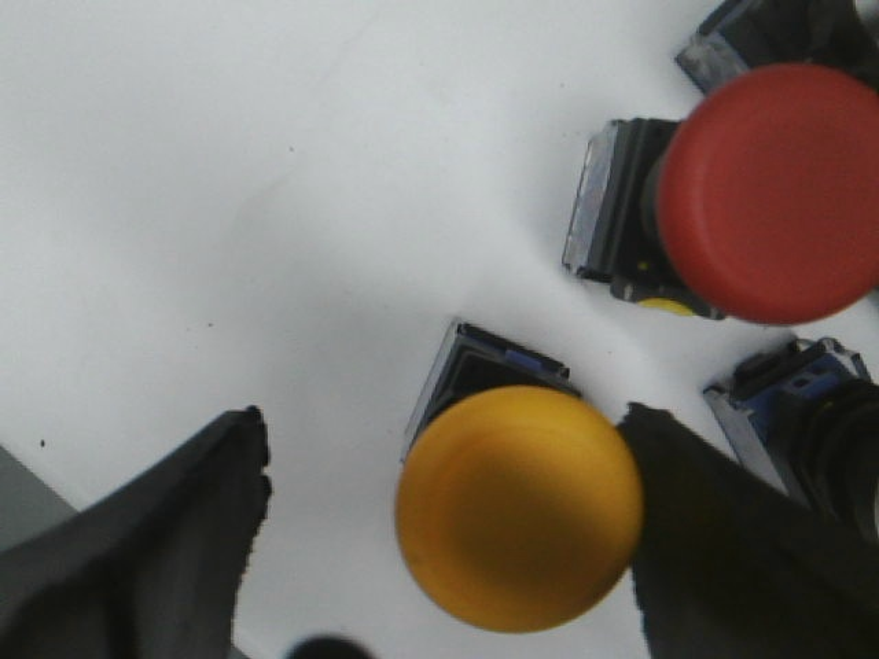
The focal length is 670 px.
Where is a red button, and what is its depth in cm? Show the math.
Position in the image: (767, 195)
Edge pixels: (767, 67), (767, 321)
Size in pixels = 321 - 67 = 254 px
True size: about 3.8 cm
Distance from the camera = focal length * true size / size in pixels = 670 * 3.8 / 254 = 10.0 cm
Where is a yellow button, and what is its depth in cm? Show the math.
Position in the image: (519, 508)
Edge pixels: (396, 509), (642, 509)
Size in pixels = 642 - 396 = 246 px
True size: about 3.8 cm
Distance from the camera = focal length * true size / size in pixels = 670 * 3.8 / 246 = 10.3 cm
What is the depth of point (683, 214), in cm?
10.1
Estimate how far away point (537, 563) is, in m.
0.102
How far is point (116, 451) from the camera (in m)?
0.173
